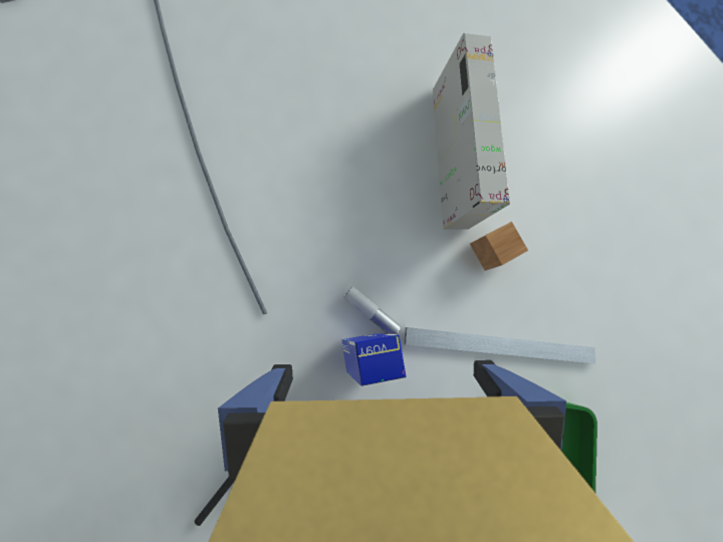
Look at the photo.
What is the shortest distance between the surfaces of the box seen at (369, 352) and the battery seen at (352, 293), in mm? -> approx. 4 millimetres
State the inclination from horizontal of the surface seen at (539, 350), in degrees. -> approx. 0°
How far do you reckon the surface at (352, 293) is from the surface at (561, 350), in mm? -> approx. 167 millimetres
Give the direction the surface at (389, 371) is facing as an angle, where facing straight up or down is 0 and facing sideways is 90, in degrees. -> approx. 0°
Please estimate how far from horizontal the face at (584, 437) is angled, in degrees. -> approx. 89°
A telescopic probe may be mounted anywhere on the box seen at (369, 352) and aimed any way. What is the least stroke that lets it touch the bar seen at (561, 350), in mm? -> approx. 19 millimetres
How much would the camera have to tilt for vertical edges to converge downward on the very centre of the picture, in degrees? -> approx. 14°
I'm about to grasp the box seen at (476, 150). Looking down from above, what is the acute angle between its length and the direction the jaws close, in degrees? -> approx. 89°
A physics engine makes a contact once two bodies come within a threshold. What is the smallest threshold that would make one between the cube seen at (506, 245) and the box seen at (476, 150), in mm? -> approx. 10 millimetres
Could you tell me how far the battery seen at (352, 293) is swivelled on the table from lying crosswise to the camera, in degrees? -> approx. 39°
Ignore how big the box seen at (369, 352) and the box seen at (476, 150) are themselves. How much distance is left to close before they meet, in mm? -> approx. 96 millimetres
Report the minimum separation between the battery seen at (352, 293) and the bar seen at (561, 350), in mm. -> approx. 5 millimetres
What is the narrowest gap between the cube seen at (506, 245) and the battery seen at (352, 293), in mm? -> approx. 82 millimetres
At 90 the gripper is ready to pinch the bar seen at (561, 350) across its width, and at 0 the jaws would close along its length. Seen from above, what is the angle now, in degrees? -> approx. 7°
